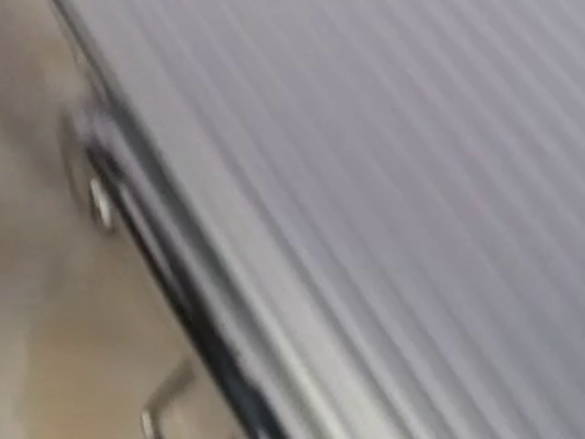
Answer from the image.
What's the camera depth reading for the spot at pixel (543, 203)?
Answer: 14.1cm.
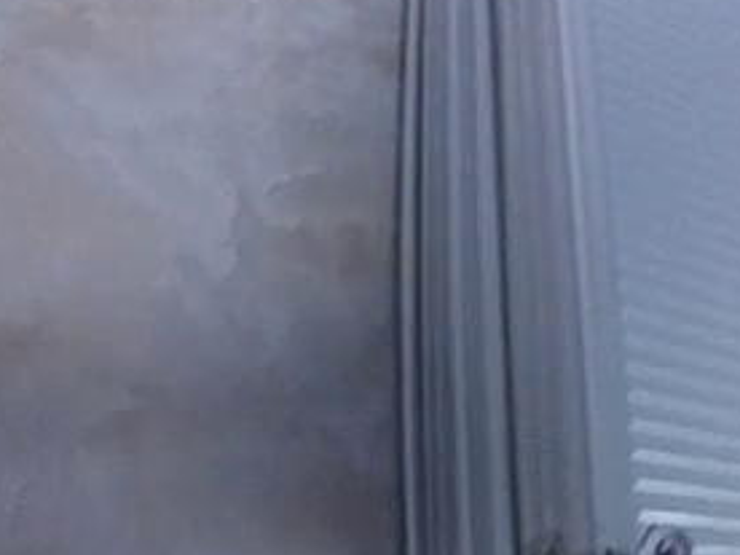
What's the camera depth reading for the spot at pixel (331, 272)?
Answer: 20.5cm.
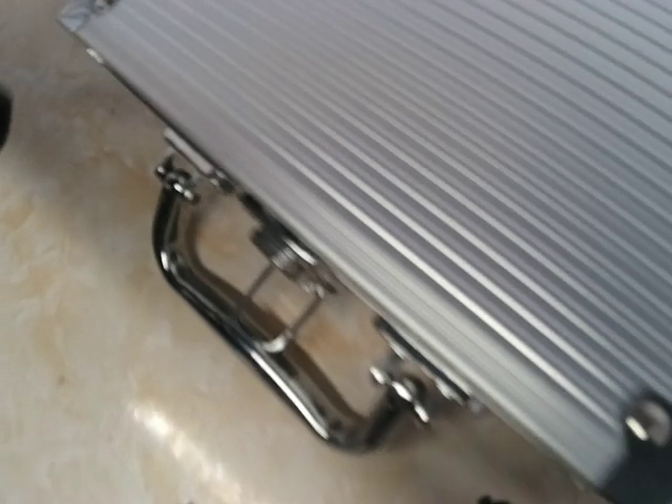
What's the camera depth reading for the spot at pixel (164, 225)?
Answer: 17.1cm.
